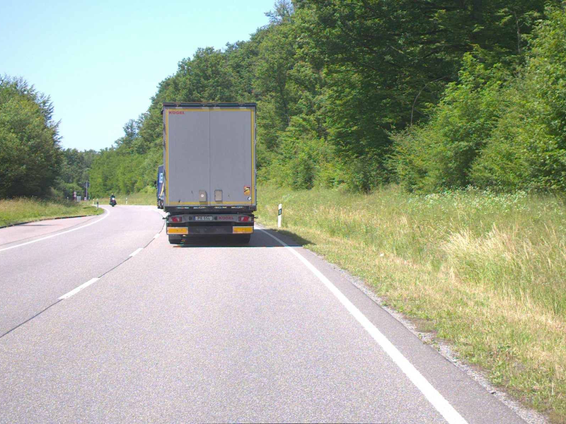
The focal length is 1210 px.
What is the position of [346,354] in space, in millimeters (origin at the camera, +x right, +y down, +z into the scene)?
(591, 1316, 11265)

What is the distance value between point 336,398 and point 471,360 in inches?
91.6

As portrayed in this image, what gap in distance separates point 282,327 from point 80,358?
2.97 metres

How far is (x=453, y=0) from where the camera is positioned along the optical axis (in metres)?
66.3

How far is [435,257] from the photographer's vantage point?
84.3 feet

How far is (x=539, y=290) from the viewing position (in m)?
16.2

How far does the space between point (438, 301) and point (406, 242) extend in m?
12.8

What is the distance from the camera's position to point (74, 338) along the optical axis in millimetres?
12537

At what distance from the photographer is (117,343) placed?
12.1 m

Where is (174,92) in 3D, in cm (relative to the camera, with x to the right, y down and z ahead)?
(-288, -316, 3212)

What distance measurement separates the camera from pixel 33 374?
10.1 metres

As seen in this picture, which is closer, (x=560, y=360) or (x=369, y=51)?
(x=560, y=360)

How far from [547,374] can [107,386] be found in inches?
142

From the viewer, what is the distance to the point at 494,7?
6486cm

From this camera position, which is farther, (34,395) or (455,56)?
(455,56)

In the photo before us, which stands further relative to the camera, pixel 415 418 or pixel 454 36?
pixel 454 36

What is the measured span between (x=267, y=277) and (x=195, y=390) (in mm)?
11758

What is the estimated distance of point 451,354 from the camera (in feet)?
37.0

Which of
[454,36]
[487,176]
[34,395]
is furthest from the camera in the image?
[454,36]

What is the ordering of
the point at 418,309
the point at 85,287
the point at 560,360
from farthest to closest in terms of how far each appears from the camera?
the point at 85,287 > the point at 418,309 > the point at 560,360

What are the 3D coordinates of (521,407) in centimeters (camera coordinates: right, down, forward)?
(169, 138, 860)

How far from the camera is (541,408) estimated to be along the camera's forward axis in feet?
27.6

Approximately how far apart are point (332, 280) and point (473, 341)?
8194 mm
